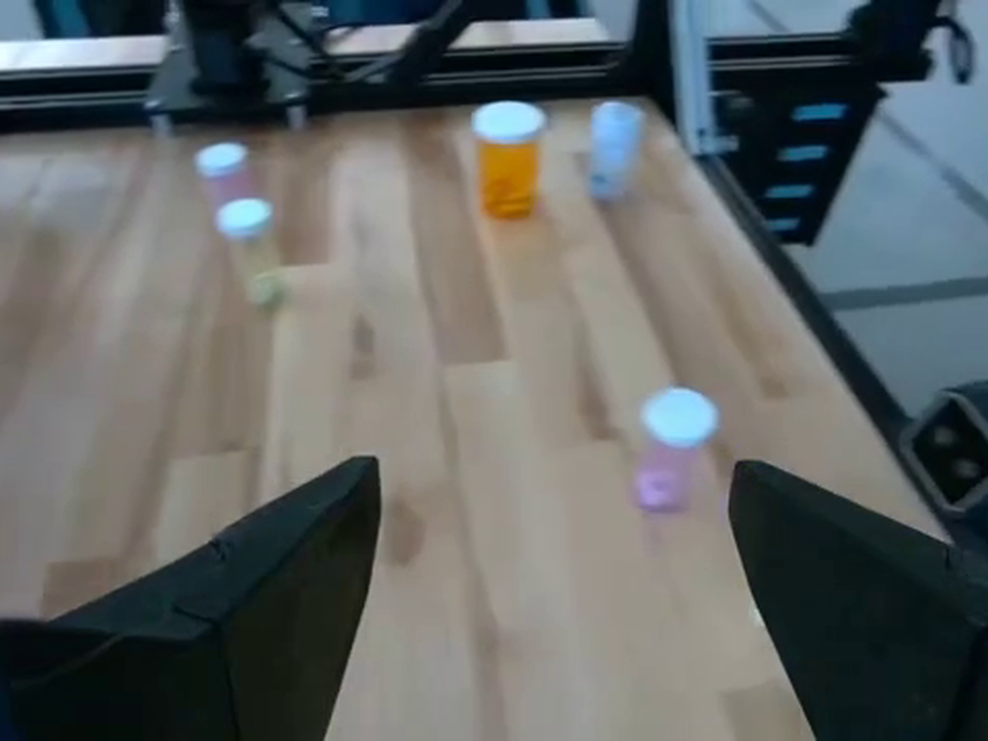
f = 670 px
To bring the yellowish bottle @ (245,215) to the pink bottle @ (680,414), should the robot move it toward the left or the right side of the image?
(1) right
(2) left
(1)
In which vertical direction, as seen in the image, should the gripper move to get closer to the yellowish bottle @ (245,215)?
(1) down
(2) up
(2)
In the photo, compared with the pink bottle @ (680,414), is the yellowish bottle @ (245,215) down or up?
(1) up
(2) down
(1)
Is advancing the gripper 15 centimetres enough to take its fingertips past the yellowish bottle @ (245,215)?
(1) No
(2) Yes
(1)
